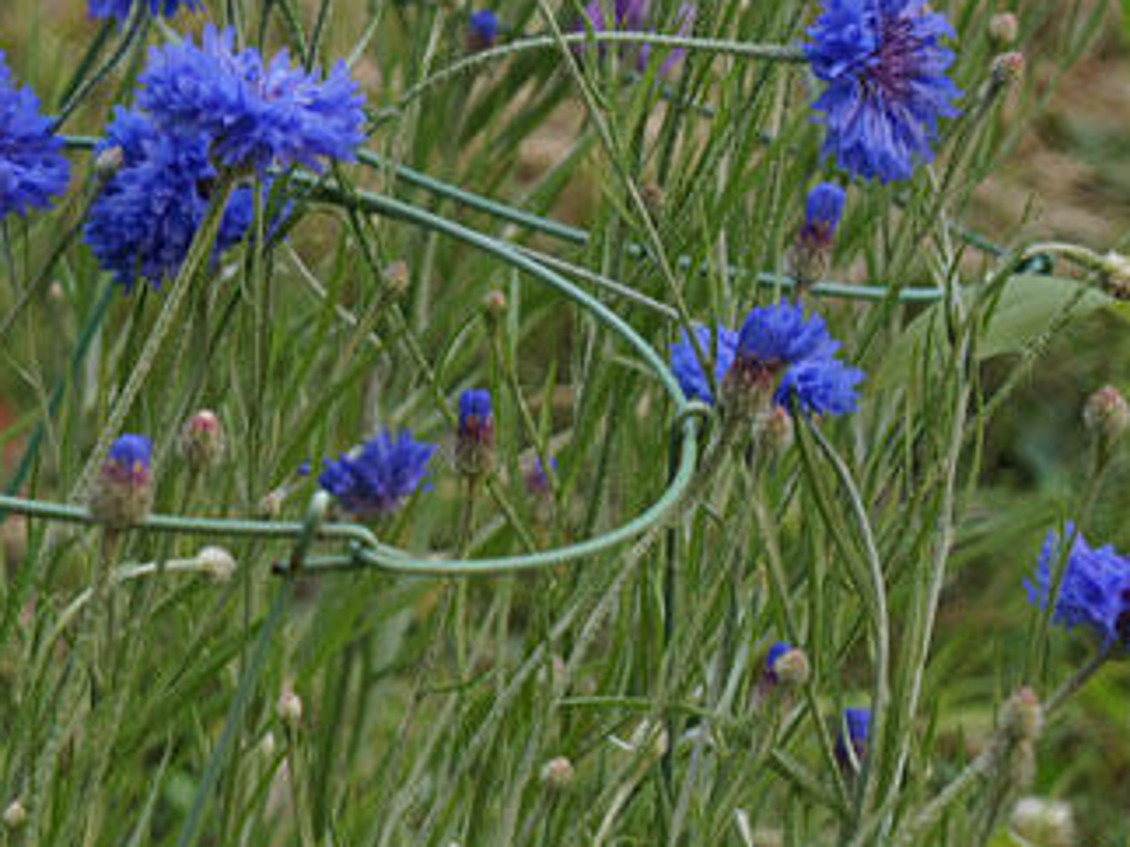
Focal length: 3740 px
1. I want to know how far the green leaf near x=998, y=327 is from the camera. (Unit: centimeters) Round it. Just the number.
76
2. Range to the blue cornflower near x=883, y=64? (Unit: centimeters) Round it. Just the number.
72
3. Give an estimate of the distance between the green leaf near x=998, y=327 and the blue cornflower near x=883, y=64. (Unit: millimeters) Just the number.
75
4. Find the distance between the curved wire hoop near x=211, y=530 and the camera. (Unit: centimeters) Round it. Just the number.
63
